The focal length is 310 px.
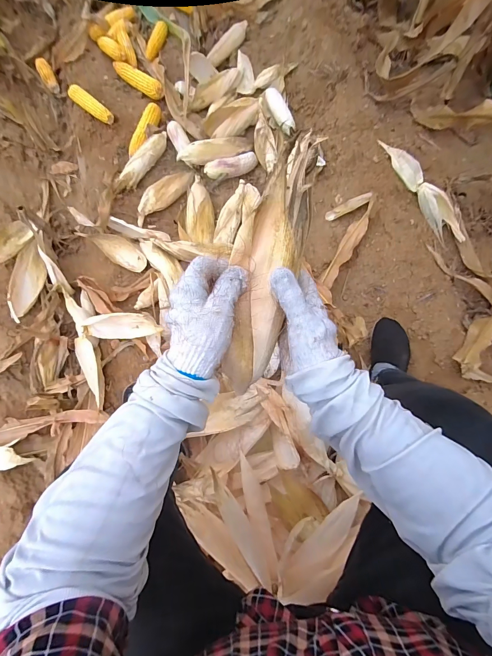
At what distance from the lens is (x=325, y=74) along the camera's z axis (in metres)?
1.019

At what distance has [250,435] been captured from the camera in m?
0.750

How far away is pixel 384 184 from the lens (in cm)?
90.9

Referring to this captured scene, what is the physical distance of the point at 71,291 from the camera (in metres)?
0.943

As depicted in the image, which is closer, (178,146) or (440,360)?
(440,360)

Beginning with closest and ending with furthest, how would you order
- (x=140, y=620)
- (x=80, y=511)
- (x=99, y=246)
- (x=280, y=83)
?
(x=80, y=511) → (x=140, y=620) → (x=99, y=246) → (x=280, y=83)

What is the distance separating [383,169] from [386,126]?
0.733 ft

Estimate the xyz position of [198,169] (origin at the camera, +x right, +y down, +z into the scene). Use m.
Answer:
(-0.156, -0.514, 1.013)

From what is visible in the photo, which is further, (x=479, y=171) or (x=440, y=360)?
(x=479, y=171)

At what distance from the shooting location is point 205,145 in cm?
95.8

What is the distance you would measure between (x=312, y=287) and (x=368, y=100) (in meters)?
1.000

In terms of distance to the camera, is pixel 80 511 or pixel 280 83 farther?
pixel 280 83

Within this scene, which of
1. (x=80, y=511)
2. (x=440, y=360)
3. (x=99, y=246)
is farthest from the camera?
(x=99, y=246)

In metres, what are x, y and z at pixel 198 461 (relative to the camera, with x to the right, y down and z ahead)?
(-0.115, 0.320, 0.745)

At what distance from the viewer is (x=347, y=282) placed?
2.979 ft

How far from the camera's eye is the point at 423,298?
829 millimetres

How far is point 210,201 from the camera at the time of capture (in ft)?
3.148

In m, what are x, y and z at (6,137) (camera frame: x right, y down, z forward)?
(-0.810, -0.643, 1.054)

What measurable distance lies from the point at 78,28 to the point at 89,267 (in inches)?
38.64

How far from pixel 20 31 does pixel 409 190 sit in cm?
159.4

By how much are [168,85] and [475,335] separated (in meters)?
1.241

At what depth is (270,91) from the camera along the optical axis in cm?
104.9

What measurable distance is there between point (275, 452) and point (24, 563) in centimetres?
53.0
